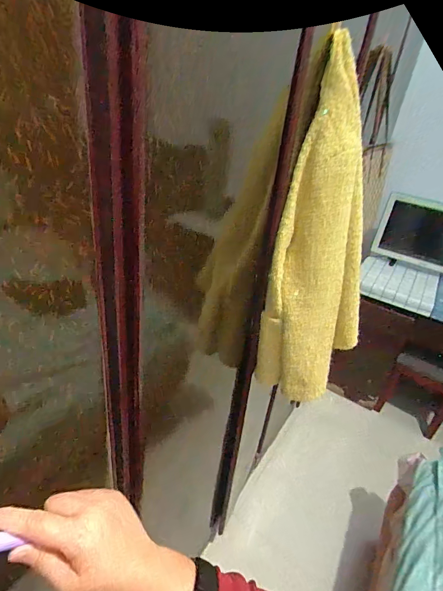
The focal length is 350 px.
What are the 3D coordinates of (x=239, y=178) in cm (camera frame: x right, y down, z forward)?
(3.9, -25.9, 77.7)

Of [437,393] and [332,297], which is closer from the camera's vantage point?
[332,297]

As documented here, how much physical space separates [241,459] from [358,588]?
58.0 centimetres

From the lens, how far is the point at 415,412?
1.784 m

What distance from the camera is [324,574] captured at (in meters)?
1.442

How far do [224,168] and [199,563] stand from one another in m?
0.714

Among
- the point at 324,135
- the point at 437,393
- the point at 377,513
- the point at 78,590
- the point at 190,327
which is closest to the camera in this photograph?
the point at 78,590

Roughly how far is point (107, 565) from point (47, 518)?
69 millimetres

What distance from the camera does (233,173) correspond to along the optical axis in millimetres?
781

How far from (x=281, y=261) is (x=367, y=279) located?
1198 millimetres

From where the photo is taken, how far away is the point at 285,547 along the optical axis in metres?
1.489

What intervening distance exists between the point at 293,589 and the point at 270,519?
0.849ft

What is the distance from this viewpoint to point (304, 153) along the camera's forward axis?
0.679m

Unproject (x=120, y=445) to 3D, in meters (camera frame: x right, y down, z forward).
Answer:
(-0.168, 0.250, 0.584)

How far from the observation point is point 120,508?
13.98 inches

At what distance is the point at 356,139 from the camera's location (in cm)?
67.2

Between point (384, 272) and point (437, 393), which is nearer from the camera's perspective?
point (437, 393)

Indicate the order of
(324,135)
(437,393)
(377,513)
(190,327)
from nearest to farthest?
(324,135) → (190,327) → (377,513) → (437,393)

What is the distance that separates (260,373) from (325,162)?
0.526 metres

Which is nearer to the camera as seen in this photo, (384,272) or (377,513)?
(377,513)

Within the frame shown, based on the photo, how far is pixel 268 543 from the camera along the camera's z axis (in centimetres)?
150.1

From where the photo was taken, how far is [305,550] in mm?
1484

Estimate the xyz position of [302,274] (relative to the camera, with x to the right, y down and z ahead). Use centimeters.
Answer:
(17.4, -4.5, 74.9)
